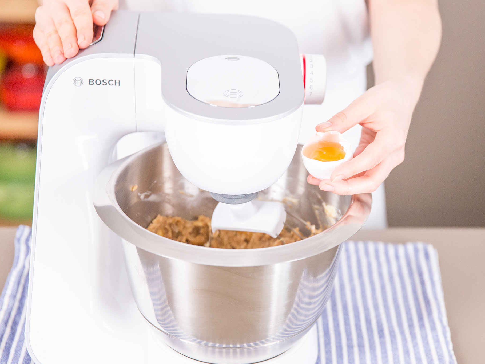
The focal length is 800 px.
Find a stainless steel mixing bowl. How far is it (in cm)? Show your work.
Pixel: (225, 278)
Opposite edges: (100, 217), (328, 293)
Span in the image = √((328 - 100)² + (293 - 217)²) = 240 px
Real span ≈ 22.2 cm
Depth = focal length × real span / span in the image = 800 × 22.2 / 240 = 74.0 cm
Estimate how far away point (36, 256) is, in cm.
80.8
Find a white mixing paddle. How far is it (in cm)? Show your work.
Pixel: (250, 217)
Opposite edges: (212, 217), (285, 217)
Span in the image = 285 - 212 = 73 px
Real span ≈ 7.1 cm
Depth = focal length × real span / span in the image = 800 × 7.1 / 73 = 77.8 cm
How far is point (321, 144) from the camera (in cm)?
74.7
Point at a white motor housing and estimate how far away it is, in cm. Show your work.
Pixel: (226, 96)
Opposite edges: (169, 15), (282, 173)
Span in the image = √((282 - 169)² + (173 - 15)²) = 194 px
Real span ≈ 16.1 cm
Depth = focal length × real span / span in the image = 800 × 16.1 / 194 = 66.4 cm
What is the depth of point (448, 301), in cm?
95.4
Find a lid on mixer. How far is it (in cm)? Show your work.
Pixel: (233, 81)
Opposite edges: (188, 79), (279, 86)
Span in the image = √((279 - 188)² + (86 - 79)²) = 91 px
Real span ≈ 7.6 cm
Depth = focal length × real span / span in the image = 800 × 7.6 / 91 = 66.8 cm
